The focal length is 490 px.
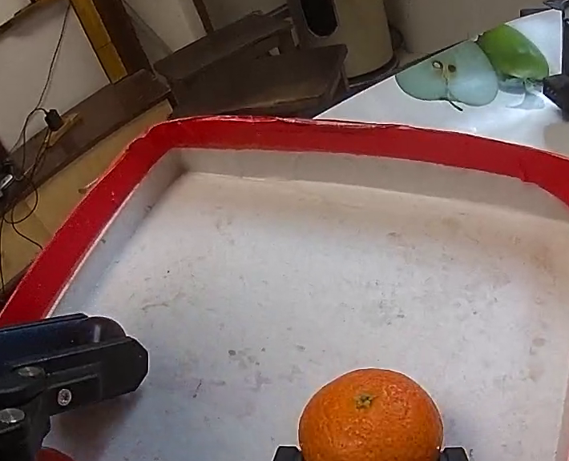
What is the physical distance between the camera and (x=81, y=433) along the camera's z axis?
0.521 ft

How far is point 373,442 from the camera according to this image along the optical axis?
0.329 feet

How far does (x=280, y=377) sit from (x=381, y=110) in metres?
0.15

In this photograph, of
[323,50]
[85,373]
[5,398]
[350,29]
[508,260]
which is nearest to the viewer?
[5,398]

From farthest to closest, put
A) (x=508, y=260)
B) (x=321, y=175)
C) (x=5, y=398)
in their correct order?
(x=321, y=175)
(x=508, y=260)
(x=5, y=398)

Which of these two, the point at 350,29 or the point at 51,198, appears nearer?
the point at 51,198

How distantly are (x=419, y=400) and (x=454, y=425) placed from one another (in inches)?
1.20

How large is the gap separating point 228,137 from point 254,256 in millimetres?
64

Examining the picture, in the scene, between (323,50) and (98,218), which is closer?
(98,218)

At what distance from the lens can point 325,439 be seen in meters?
0.10

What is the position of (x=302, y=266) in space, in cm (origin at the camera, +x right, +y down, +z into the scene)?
(0.7, 1.4, 18.5)

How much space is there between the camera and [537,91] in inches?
9.69

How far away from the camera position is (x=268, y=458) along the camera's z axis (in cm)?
13.5

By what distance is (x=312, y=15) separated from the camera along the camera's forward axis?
175.8cm

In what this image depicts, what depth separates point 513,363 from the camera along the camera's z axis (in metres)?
0.14

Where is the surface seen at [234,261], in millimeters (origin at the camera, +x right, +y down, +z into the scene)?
(-20, 12, 196)

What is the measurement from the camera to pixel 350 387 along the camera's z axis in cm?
11.2

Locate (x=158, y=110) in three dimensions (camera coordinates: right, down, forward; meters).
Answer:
(-0.430, -0.416, 1.604)

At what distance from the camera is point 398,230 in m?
0.18

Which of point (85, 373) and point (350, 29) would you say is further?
point (350, 29)

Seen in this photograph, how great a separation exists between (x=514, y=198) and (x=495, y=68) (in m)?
0.12

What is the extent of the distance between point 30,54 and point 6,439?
78.30 inches

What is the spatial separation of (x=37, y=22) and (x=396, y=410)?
2003mm
